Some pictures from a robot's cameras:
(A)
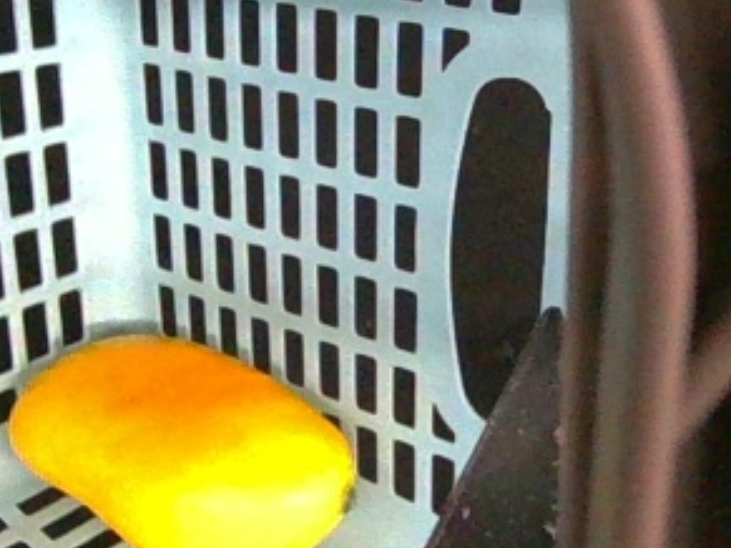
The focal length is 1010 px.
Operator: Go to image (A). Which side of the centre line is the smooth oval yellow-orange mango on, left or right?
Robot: left
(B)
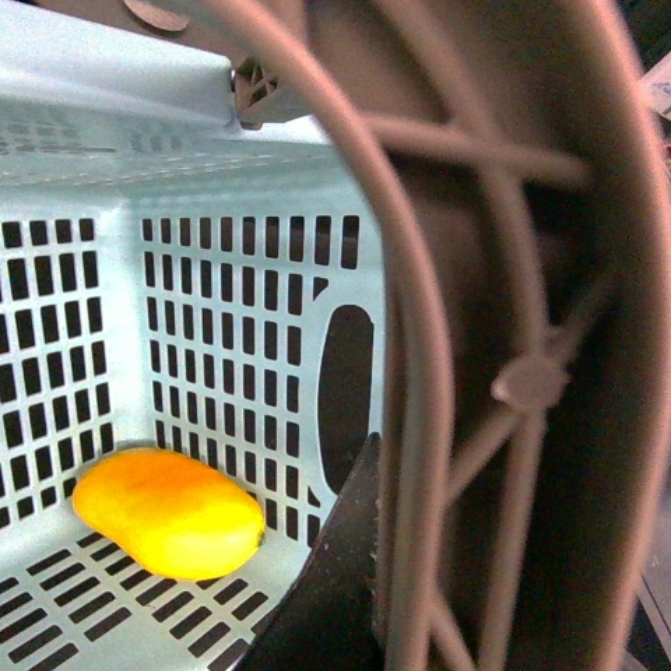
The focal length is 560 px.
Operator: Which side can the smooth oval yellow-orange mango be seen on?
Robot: left
